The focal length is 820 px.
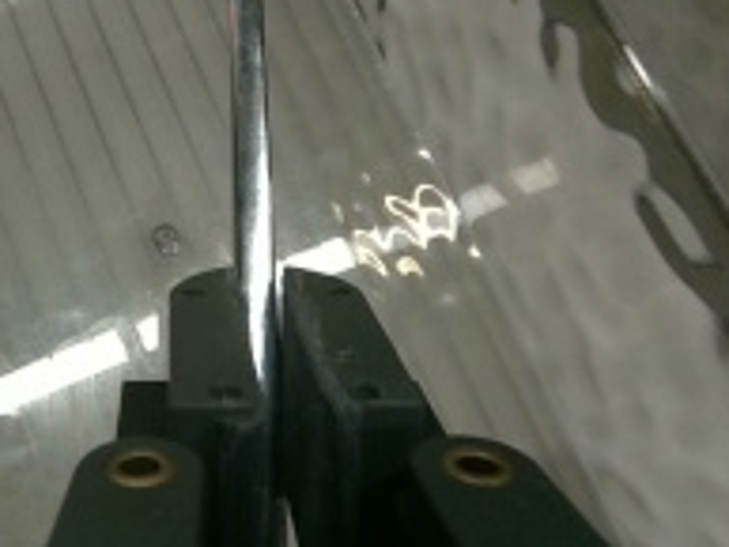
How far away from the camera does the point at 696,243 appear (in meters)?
0.16

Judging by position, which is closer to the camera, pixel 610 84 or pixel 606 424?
pixel 610 84

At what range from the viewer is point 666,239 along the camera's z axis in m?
0.16

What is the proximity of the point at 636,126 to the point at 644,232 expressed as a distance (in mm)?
20

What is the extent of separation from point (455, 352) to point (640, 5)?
9.9cm

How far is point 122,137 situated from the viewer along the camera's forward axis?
0.661ft

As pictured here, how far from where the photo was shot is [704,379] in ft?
0.55

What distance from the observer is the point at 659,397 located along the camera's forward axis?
0.18m

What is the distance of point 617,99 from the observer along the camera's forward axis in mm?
161

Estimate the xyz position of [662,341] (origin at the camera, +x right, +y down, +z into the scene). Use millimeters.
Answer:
(56, 13, 173)

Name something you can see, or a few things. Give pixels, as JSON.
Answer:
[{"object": "chopstick", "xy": [247, 54]}]

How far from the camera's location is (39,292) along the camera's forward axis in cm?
18.3

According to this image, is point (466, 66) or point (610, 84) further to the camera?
point (466, 66)

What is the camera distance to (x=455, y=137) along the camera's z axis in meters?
0.21

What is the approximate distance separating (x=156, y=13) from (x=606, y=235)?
0.13 metres

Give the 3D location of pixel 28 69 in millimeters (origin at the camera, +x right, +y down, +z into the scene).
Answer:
(-87, -53, 200)

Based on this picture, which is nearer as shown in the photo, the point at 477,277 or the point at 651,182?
the point at 651,182

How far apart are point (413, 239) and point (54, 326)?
0.09 m
